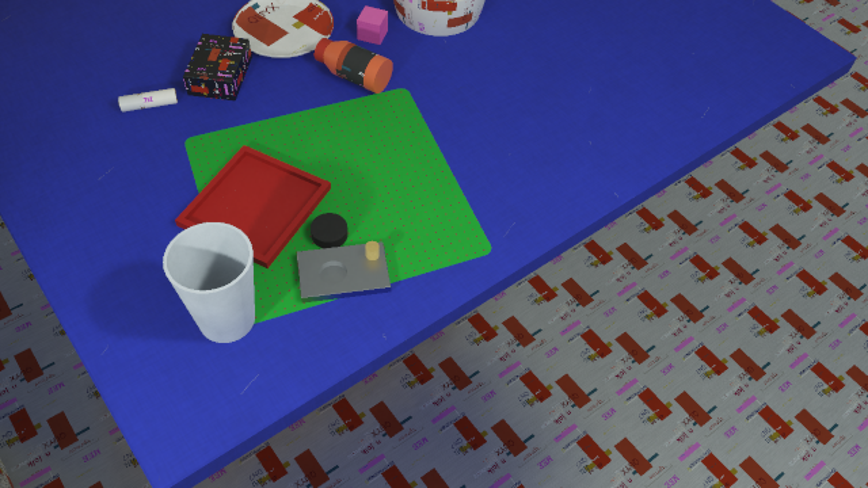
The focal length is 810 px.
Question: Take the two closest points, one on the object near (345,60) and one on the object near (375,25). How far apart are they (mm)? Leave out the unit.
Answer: 44

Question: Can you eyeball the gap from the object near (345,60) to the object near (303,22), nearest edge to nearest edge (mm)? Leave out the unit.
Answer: 14

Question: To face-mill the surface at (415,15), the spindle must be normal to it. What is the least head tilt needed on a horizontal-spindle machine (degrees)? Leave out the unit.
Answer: 7

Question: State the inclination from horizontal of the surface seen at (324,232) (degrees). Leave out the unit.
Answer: 1

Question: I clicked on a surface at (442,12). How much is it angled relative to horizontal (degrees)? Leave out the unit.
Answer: 87

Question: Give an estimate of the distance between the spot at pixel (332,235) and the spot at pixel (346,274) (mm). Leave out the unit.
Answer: 47

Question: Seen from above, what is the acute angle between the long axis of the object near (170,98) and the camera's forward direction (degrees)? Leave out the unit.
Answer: 70

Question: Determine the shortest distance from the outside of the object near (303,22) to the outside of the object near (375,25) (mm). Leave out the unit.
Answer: 33

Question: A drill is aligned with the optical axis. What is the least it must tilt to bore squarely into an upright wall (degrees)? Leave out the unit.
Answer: 53

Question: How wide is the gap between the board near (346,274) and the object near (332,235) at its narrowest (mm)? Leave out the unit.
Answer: 5

